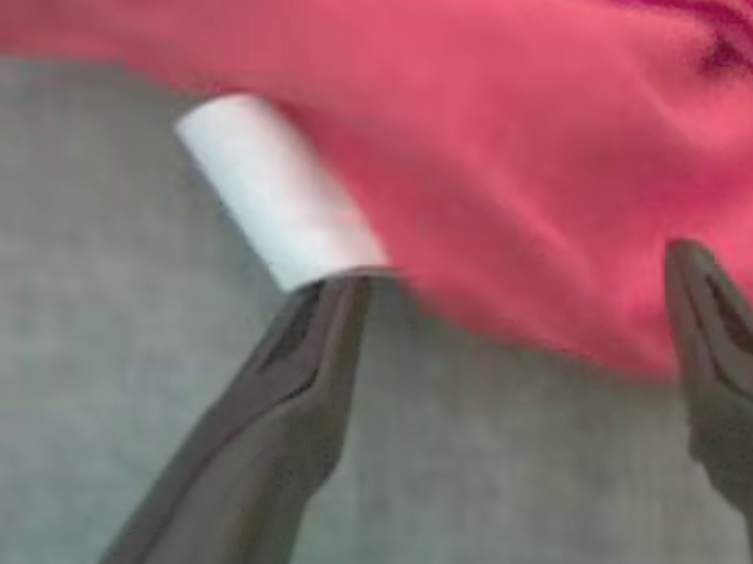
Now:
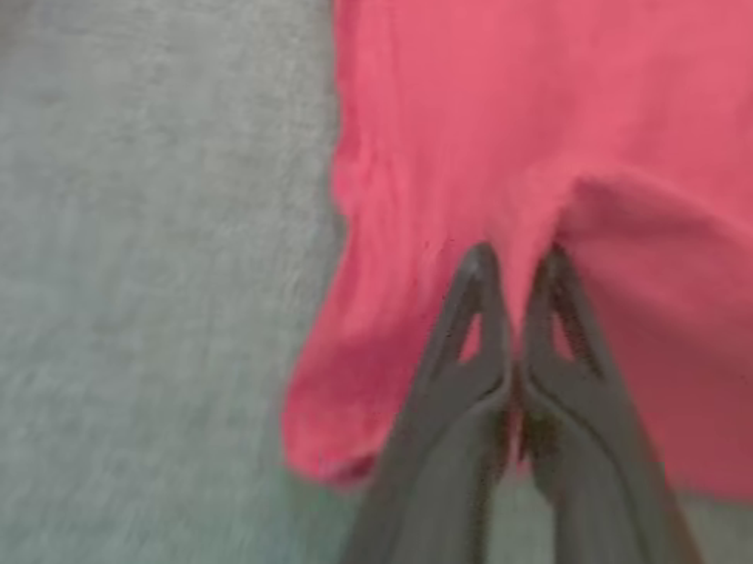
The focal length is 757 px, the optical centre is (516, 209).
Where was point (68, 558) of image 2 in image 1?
out of view
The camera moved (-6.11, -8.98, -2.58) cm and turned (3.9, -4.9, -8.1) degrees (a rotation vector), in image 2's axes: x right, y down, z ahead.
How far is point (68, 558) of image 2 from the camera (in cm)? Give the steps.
Same point in image 1: out of view, so can't triangulate
Depth: about 11.3 cm
